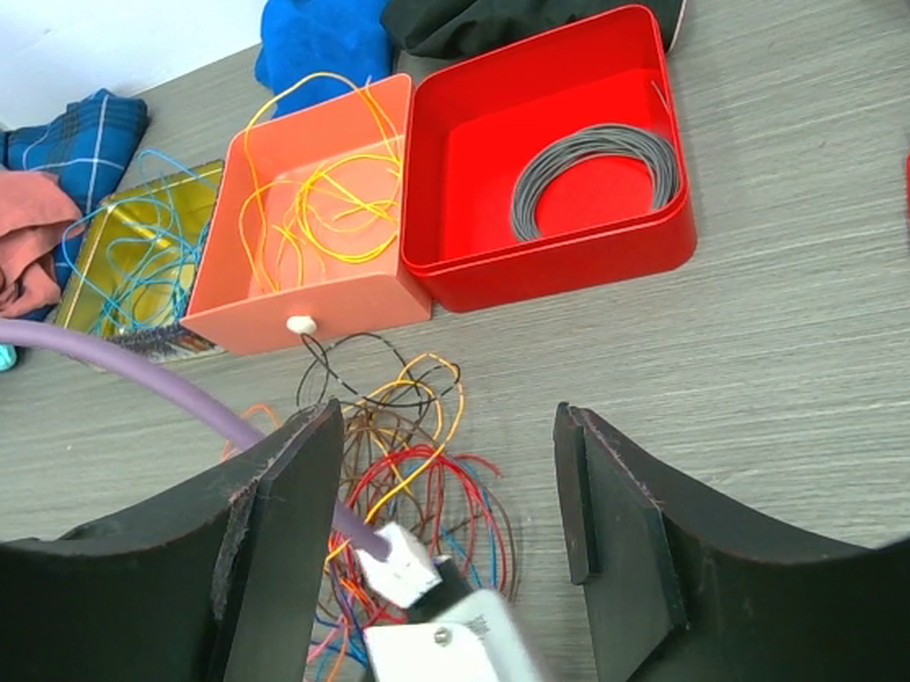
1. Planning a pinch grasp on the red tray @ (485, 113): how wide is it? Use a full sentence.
The red tray @ (485, 113) is roughly 19.5 cm across.
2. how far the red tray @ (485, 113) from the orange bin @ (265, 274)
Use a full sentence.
The vector from the red tray @ (485, 113) to the orange bin @ (265, 274) has a length of 23.3 cm.
